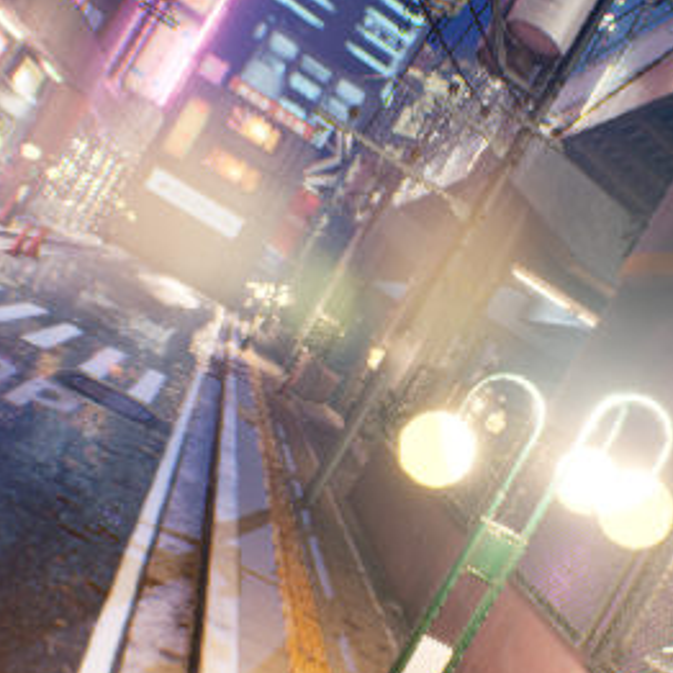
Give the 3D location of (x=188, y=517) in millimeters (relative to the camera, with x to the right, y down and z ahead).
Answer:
(-1348, 1731, 7932)

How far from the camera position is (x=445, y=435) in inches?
118

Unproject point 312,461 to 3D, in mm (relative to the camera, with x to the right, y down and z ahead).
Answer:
(-337, 2074, 13551)

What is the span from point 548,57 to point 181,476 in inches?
256

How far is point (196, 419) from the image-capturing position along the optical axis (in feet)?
41.9

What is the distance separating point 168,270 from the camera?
52964 mm

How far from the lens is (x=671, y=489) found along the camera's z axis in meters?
4.77

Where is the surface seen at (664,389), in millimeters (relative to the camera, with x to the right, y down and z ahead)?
(3678, 599, 8768)

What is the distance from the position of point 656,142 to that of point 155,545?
15119 millimetres

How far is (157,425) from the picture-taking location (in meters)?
11.1

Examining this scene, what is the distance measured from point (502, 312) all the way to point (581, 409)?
35.0 m

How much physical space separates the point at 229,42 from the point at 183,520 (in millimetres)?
79362

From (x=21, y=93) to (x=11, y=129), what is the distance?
206 cm

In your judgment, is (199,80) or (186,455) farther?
(199,80)

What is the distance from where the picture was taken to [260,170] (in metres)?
54.7

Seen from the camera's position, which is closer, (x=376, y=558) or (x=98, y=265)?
(x=376, y=558)

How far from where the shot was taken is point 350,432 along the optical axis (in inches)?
404

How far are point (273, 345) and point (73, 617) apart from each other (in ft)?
109

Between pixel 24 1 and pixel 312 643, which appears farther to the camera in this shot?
pixel 24 1

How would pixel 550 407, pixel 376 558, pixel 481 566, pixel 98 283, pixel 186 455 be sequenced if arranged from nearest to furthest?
pixel 481 566
pixel 376 558
pixel 186 455
pixel 550 407
pixel 98 283

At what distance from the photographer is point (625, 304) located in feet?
35.3

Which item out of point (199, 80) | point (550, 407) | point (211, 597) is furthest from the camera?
point (199, 80)

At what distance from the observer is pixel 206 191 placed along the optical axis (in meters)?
54.4
